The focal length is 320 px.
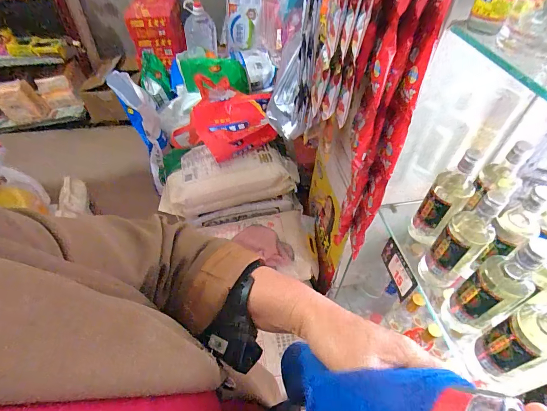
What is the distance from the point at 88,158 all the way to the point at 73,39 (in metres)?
0.70

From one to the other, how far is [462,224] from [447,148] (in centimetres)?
24.7

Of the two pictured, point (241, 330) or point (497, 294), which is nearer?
point (241, 330)

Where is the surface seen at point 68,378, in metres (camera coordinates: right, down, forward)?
(-0.107, 0.090, 0.168)

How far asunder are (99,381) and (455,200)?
0.58 metres

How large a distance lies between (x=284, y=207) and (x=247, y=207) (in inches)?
5.82

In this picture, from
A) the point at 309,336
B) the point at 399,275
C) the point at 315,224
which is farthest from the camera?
the point at 315,224

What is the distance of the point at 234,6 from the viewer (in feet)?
5.64

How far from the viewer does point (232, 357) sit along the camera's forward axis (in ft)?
1.02

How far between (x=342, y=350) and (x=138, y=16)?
2094mm

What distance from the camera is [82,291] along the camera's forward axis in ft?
0.67

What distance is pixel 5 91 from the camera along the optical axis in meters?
1.84

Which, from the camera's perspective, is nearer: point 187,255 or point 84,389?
point 84,389

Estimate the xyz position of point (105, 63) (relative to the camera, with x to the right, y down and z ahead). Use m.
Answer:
(-0.996, -0.840, 1.915)

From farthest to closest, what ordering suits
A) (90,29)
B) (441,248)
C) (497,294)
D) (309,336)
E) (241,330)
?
(90,29) → (441,248) → (497,294) → (241,330) → (309,336)

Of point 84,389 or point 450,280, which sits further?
point 450,280

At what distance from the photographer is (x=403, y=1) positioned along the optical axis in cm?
42.3

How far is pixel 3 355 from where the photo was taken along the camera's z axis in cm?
15.4

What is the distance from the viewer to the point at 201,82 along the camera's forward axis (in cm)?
136.8

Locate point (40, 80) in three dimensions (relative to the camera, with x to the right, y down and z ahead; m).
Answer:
(-1.395, -0.744, 1.927)

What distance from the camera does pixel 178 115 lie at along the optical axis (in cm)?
155.5

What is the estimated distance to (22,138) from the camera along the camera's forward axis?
2.02 meters

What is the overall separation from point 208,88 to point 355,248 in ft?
3.22
